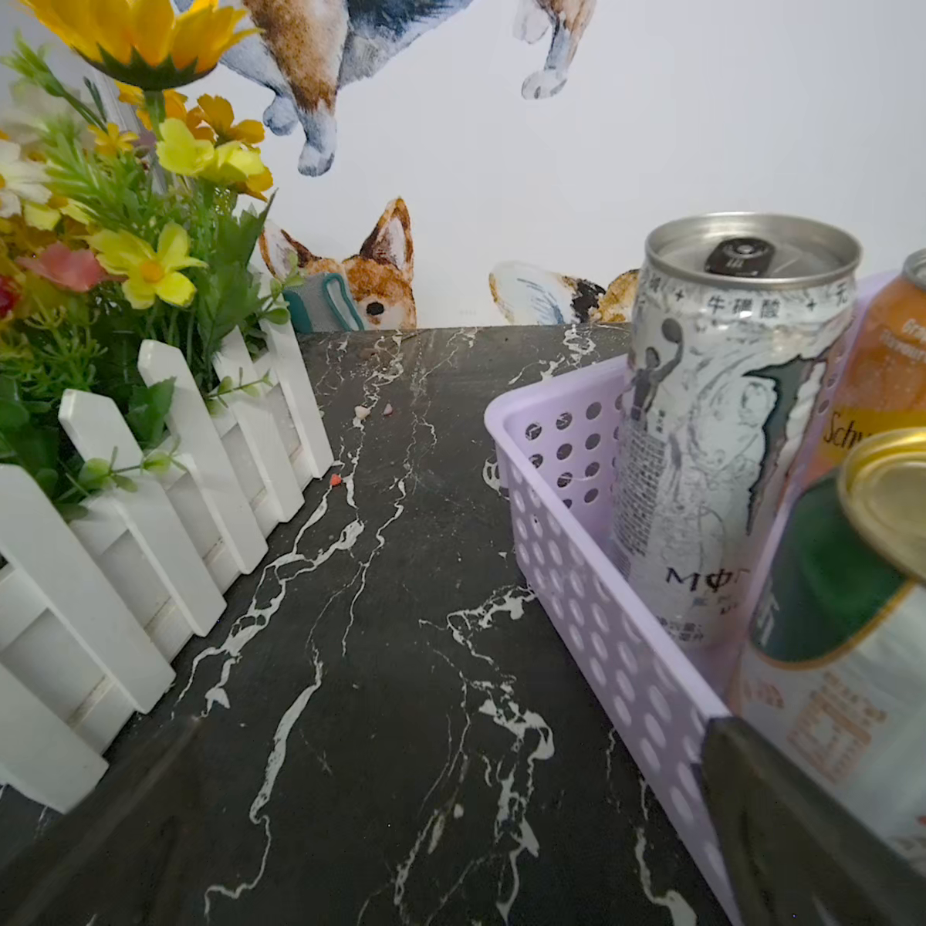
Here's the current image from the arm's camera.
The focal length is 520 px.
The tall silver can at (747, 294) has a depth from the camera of 12.9 cm.
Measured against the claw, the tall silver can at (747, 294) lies right.
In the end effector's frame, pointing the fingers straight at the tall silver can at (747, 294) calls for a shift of 7.2 cm to the right and 6.3 cm up.
